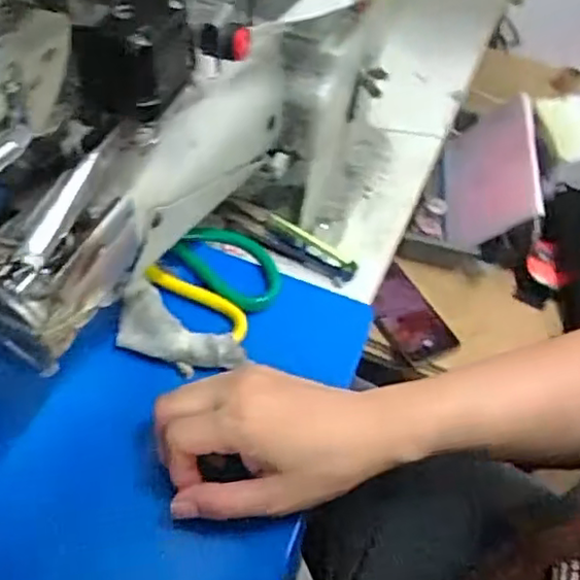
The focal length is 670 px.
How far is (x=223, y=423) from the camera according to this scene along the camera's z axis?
1.280 feet

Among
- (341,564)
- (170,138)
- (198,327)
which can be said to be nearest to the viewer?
(170,138)

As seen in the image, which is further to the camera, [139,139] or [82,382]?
[82,382]

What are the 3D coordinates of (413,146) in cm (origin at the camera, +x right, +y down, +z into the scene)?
(12.2, -14.2, 67.0)

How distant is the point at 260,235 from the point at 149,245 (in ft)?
0.603

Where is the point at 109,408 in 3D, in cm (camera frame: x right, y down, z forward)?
(-12.2, 8.0, 45.1)

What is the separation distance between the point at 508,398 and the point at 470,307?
1.521ft

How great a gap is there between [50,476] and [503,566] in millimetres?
323

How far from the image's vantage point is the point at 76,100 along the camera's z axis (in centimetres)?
30.1

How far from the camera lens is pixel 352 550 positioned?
1.758 ft

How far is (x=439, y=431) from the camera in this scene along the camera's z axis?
415mm

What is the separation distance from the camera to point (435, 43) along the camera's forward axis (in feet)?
2.844

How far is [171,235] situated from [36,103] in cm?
16.0

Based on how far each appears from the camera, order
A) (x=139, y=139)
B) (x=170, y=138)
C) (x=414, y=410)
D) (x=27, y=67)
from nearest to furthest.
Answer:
1. (x=27, y=67)
2. (x=139, y=139)
3. (x=170, y=138)
4. (x=414, y=410)

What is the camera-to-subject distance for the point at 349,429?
1.323ft

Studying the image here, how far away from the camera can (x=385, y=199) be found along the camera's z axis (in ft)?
2.017

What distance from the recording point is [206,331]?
468 mm

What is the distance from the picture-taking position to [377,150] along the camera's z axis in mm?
655

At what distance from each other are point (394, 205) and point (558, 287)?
1.275ft

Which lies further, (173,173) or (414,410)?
(414,410)

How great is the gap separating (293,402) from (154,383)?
0.111 meters

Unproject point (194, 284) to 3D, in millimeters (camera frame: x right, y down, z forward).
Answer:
(-71, -4, 494)
